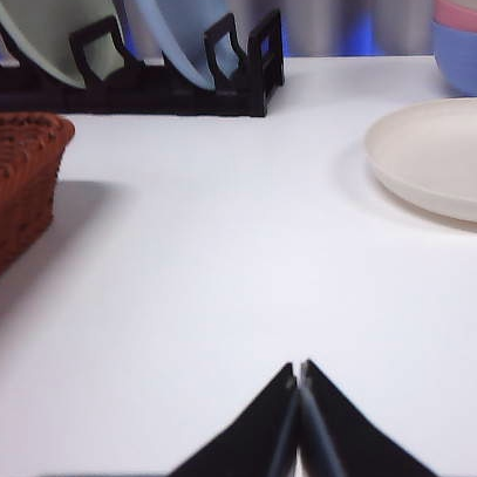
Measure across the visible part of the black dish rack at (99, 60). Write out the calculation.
Actual span ≈ 10.4 cm
Opposite edges: (99, 21), (99, 113)
Span in pixels = 113 - 21 = 92 px
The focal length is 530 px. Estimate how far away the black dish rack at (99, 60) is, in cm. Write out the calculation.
Depth = focal length * actual span / span in pixels = 530 * 10.4 / 92 = 59.9 cm
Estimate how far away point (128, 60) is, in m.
0.638
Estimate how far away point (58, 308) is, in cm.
31.0
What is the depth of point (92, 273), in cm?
33.8
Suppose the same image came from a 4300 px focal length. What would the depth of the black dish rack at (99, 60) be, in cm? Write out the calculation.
Depth = focal length * actual span / span in pixels = 4300 * 10.4 / 92 = 486.1 cm
